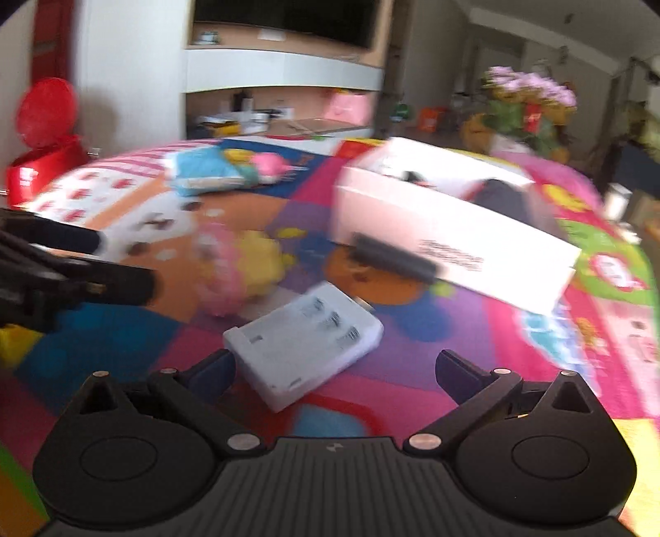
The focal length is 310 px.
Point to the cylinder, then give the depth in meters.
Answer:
(392,256), 0.229 meters

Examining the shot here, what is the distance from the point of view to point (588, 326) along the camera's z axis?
0.783ft

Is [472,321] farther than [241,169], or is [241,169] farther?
[241,169]

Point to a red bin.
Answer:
(41, 136)

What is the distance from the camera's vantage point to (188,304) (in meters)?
0.184

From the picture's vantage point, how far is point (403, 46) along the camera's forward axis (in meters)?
2.110

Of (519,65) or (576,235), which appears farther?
(519,65)

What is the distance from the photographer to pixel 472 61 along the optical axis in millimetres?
4219

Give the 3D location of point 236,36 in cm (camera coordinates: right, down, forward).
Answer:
(-49.7, -123.3, 114.9)

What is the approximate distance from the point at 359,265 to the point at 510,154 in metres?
0.799

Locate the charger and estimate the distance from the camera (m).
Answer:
(305, 343), 0.136 m

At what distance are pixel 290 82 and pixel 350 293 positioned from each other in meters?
1.660

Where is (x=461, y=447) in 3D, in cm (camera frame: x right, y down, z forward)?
(2.6, 3.5, 5.3)

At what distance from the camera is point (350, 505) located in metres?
0.040

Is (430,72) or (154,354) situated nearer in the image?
(154,354)

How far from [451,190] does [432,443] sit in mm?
373

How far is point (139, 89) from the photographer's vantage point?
81.2cm

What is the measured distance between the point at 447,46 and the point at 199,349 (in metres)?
5.108

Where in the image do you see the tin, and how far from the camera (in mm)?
(223,273), 158 mm

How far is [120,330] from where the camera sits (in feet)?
0.513

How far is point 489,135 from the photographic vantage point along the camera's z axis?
153.4cm
